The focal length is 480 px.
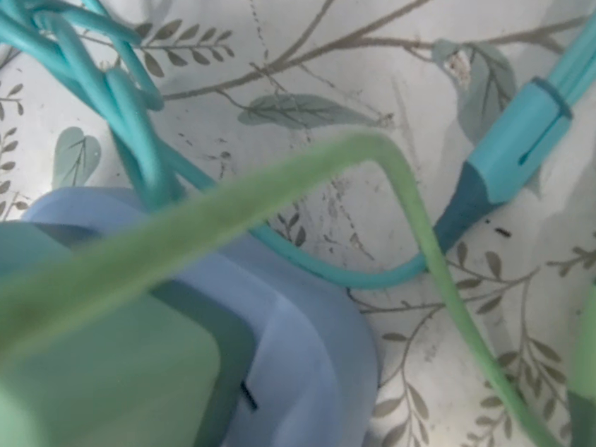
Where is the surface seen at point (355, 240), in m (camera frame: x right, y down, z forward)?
(0.015, 0.004, 0.120)

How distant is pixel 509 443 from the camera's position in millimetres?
103

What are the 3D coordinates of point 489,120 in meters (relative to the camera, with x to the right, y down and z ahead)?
(0.044, -0.022, 0.104)

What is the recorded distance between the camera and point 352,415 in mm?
97

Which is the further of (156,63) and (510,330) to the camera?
(156,63)

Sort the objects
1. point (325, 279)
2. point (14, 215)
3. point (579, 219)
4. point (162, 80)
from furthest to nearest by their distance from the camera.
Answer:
point (14, 215)
point (162, 80)
point (325, 279)
point (579, 219)

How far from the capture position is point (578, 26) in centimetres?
9.6

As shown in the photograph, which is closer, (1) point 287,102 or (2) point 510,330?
(2) point 510,330

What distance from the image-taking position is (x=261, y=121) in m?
0.132

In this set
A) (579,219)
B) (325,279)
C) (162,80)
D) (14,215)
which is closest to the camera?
(579,219)

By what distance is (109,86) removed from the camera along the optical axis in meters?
0.083

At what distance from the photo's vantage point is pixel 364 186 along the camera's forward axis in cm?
11.8

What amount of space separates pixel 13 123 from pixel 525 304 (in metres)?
0.169

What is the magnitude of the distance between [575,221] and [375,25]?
0.065 metres

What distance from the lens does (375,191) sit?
117 mm

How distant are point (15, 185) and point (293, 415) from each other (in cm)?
13.1

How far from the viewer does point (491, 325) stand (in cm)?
10.4

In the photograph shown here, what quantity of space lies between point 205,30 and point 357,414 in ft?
0.344

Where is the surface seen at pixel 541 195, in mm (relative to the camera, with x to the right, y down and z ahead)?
(54, -6, 99)

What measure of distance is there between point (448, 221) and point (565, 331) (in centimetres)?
3.4

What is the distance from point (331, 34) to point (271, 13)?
0.019 meters

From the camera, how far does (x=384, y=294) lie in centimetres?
11.6
